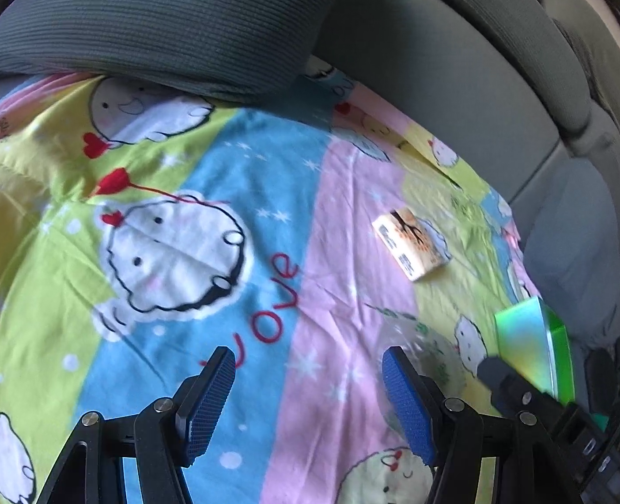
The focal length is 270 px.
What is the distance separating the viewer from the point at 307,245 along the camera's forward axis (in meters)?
0.218

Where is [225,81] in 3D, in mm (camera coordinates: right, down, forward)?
(-91, -189, 247)

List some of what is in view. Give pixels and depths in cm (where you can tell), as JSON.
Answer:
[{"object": "bag", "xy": [423, 344], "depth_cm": 21.4}, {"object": "grey cushion", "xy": [158, 30]}, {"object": "green box", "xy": [529, 344], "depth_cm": 22.6}, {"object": "orange tissue pack", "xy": [411, 245], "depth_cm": 24.7}]

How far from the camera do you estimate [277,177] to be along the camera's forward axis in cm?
24.9

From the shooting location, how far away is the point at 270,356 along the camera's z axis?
0.159 metres

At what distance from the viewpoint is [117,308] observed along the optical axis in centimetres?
12.9

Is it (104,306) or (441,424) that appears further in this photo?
(104,306)

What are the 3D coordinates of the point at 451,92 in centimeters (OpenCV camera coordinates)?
(26.1, -30.6, 39.8)

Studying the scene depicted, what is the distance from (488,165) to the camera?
48.1 cm

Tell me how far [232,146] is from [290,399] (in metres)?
0.230

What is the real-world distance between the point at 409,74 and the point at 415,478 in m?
0.557

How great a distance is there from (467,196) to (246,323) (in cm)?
49.5

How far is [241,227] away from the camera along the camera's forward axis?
0.200 m

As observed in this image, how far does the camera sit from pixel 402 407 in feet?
0.279

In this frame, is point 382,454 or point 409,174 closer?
point 382,454

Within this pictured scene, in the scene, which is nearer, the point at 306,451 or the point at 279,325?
the point at 306,451

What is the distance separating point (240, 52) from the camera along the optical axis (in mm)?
219

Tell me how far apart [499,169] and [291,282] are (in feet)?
1.852
